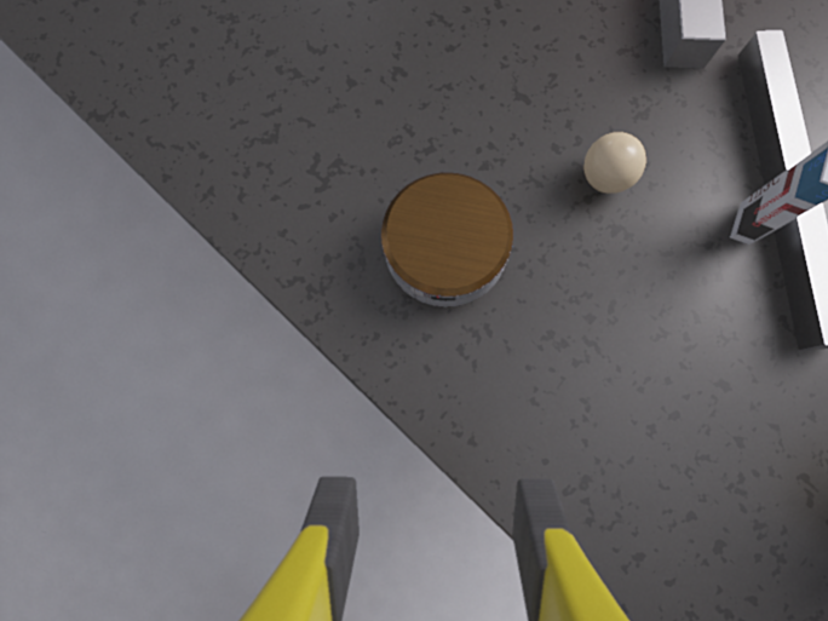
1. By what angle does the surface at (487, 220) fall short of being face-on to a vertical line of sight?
0°.
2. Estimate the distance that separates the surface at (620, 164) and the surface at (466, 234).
4.4 inches.
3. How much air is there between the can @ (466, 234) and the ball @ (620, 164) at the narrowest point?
2.6 inches.
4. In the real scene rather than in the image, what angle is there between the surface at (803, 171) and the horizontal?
90°.
